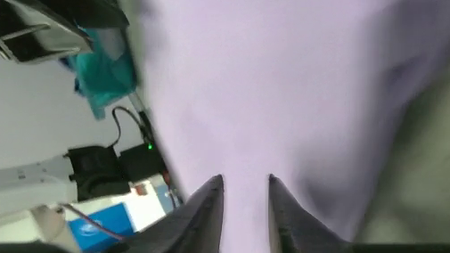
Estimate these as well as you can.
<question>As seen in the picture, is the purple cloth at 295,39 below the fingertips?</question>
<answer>No.</answer>
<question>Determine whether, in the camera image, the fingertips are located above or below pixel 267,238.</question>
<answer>Above.</answer>
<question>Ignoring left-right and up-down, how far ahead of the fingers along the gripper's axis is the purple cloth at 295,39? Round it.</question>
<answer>About 4 centimetres.</answer>
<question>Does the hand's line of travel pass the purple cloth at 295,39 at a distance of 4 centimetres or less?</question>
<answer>No.</answer>
